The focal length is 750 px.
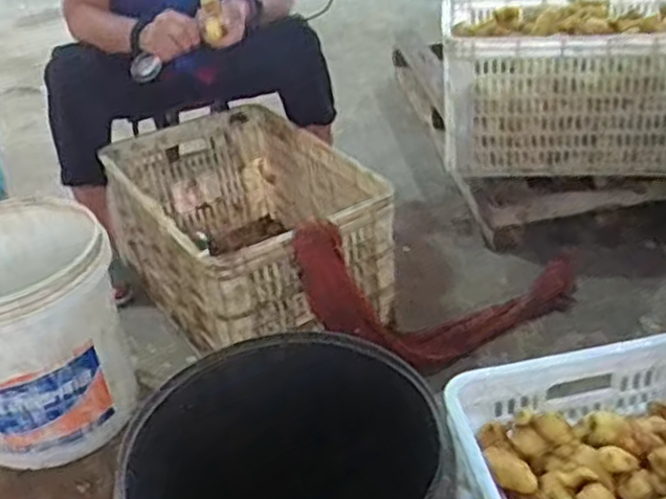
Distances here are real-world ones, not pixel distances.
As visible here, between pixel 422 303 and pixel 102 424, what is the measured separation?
1.962 ft

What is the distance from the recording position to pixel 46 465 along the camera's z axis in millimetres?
1151

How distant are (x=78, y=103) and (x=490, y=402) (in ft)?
3.161

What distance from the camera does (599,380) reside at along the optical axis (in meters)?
0.896

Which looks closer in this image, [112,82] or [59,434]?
[59,434]

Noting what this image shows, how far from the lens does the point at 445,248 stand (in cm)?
162.6

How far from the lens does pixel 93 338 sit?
1.108m

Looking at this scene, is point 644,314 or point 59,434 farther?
point 644,314

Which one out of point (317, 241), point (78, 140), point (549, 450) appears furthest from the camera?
point (78, 140)

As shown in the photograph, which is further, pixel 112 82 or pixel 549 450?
pixel 112 82

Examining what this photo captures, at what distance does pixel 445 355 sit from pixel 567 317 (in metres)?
0.242

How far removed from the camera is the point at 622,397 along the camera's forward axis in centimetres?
91.0

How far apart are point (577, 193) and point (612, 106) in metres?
0.192

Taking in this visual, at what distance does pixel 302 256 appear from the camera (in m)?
1.133

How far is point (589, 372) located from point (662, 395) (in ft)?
0.400

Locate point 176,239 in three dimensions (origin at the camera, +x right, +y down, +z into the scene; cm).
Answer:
(-23.2, -1.5, 113.3)

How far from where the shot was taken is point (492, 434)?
0.871 m

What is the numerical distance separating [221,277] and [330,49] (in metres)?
1.568

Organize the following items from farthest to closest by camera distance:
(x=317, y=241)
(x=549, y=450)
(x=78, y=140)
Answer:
(x=78, y=140) > (x=317, y=241) > (x=549, y=450)

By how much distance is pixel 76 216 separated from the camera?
1.196 metres

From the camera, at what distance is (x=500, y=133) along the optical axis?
1400 mm

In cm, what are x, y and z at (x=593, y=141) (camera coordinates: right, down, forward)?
(49.1, -20.3, 140.0)

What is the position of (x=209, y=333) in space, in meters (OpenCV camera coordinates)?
(-0.196, 0.134, 1.214)
